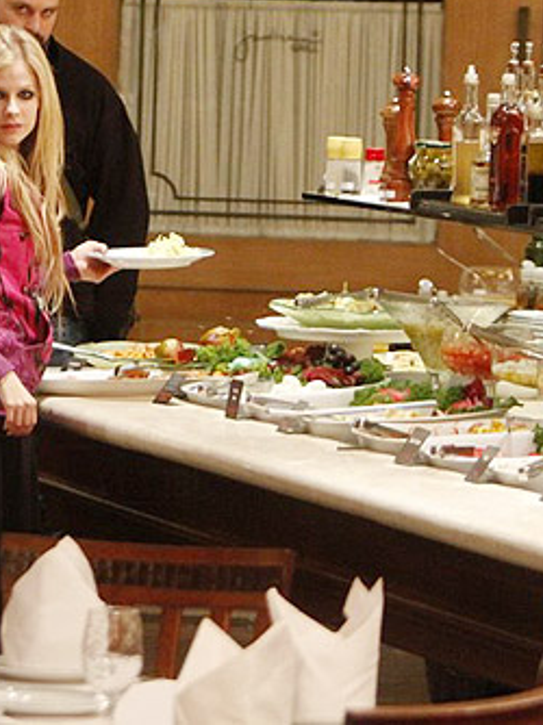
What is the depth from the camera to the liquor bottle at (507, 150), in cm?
896.7
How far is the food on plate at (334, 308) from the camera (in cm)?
1033.8
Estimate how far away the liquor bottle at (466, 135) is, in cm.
943.4
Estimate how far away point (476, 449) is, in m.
8.03
